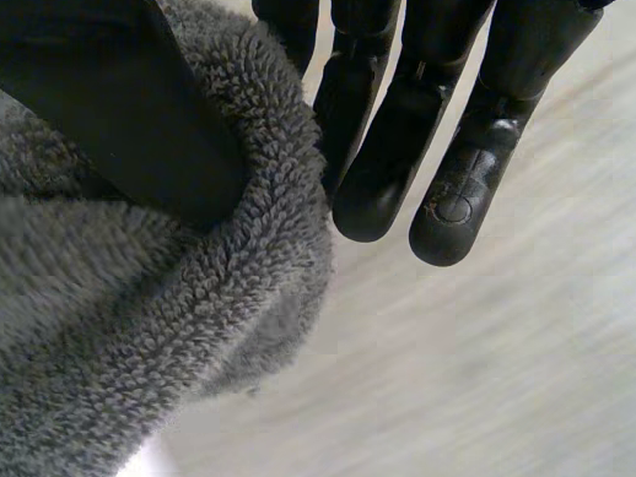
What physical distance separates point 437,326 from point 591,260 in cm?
19.2

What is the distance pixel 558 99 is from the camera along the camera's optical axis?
2.068ft

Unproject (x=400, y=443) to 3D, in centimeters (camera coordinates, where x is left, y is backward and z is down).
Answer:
(-9.3, -53.8, 23.0)

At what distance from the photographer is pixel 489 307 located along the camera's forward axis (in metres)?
0.569

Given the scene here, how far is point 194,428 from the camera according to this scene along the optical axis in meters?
0.571

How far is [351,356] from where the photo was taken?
0.572 m

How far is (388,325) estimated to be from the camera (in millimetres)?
577

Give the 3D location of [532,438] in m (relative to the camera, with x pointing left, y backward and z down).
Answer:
(-0.231, -0.524, 0.216)

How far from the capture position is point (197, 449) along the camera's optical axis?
0.563 meters

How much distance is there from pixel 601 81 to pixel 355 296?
0.413 m

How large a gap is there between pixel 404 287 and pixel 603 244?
0.233 metres

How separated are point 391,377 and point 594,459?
0.733 feet

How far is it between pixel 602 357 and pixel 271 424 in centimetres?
37.7

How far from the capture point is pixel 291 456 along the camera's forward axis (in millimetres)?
548

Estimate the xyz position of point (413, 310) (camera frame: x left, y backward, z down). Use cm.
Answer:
(-11.2, -57.8, 8.6)

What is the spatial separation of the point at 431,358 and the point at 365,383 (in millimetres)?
81

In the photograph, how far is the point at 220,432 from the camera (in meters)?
0.566

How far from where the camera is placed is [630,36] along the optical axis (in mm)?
642
